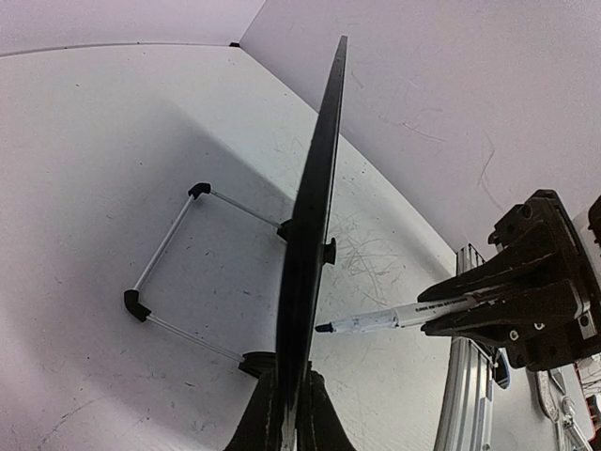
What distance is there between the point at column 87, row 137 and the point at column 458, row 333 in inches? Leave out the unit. 14.3
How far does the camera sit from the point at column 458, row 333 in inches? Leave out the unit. 5.6
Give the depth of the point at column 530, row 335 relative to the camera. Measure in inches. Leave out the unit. 5.4
